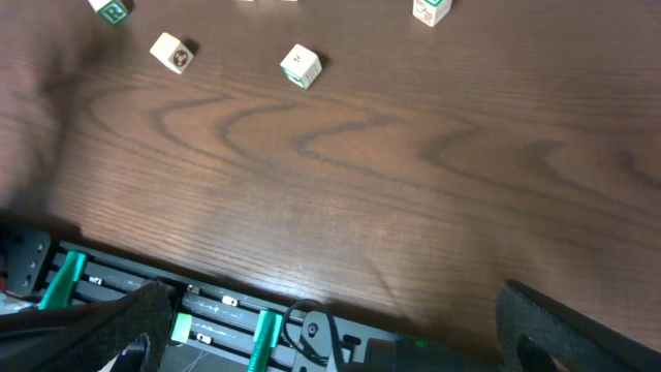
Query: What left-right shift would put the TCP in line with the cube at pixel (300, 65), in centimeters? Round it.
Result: 3 centimetres to the left.
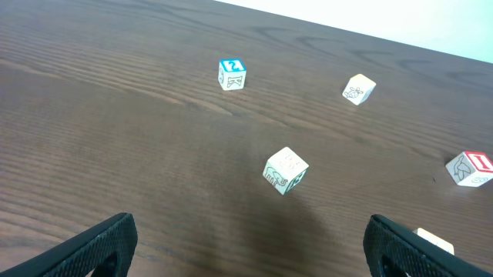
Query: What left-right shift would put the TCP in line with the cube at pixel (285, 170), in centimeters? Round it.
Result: 4 centimetres to the right.
